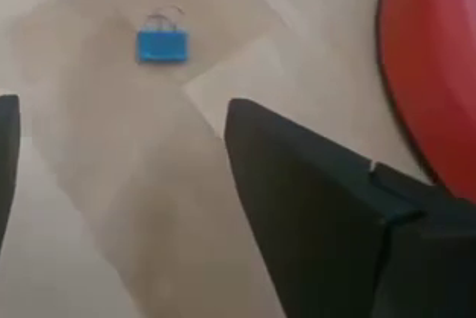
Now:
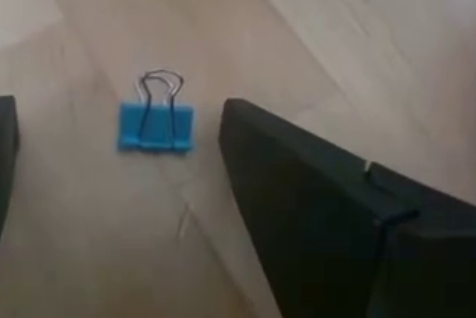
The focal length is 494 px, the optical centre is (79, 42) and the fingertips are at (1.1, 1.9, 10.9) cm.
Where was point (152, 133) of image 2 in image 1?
[160, 49]
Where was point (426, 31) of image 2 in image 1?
out of view
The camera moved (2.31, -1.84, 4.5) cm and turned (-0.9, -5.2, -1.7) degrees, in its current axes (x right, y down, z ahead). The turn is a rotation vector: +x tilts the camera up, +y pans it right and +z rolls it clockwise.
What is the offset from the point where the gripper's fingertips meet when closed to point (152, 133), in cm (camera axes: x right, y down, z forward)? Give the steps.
Match in image 1: (160, 49)
Lens distortion: small
Without the rotation = (160, 49) rotated by (0.9, 5.2, 1.7) degrees = (207, 44)
Parallax in y = 44 - 133 = -89 px
Pixels from centre = 44 - 42 = 2 px
Depth = (focal length * move down - pixels from centre * move ahead) / parallax = (494 * (-1.84) - 2 * 4.5) / (-89) = (-908.96 - 9) / (-89) = -917.96 / (-89) = 10.3 cm
Right of the camera = (x - centre x) * depth / focal length = (152 - 79) * 10.3 / 494 = 1.5 cm
Down from the camera = (y - centre y) * depth / focal length = (133 - 42) * 10.3 / 494 = 1.9 cm
Offset = (right, down, depth) - fingertips = (1.5, 1.9, 10.3) - (1.1, 1.9, 10.9) = (0.4, 0.0, -0.6) cm
Would closing now pinch that exact spot? yes
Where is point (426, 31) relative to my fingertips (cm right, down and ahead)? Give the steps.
Match in image 1: out of view, so can't triangulate
Estimated depth ≈ 12.0 cm
Right of the camera = (x - centre x) * depth / focal length = (426 - 79) * 12.0 / 494 = 8.4 cm
Down from the camera = (y - centre y) * depth / focal length = (31 - 42) * 12.0 / 494 = -0.3 cm
Offset = (right, down, depth) - fingertips = (8.4, -0.3, 12.0) - (1.1, 1.9, 10.9) = (7.3, -2.2, 1.1) cm
Would closing now pinch that exact spot? no
